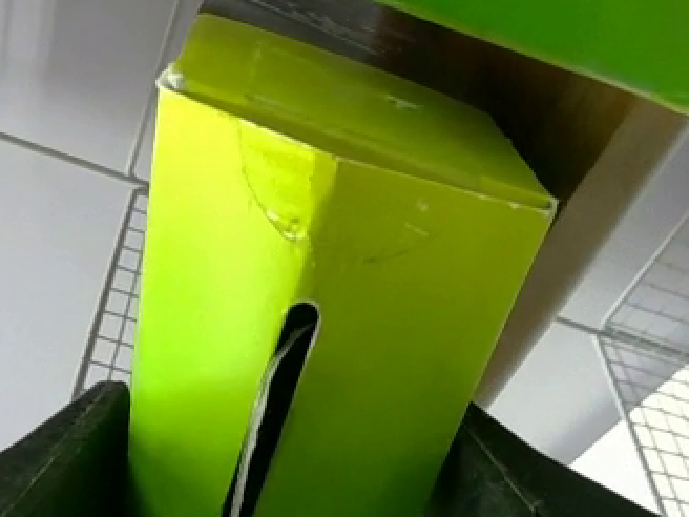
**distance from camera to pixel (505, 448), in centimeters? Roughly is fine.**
It's 11 cm away.

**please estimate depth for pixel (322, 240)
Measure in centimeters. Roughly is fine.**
It's about 9 cm away.

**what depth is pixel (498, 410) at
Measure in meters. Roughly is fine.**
Estimated at 0.51 m.

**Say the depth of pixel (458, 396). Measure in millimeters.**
About 103 mm.

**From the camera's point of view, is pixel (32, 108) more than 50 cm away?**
nope

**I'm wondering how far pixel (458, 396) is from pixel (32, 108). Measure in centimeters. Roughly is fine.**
The distance is about 30 cm.

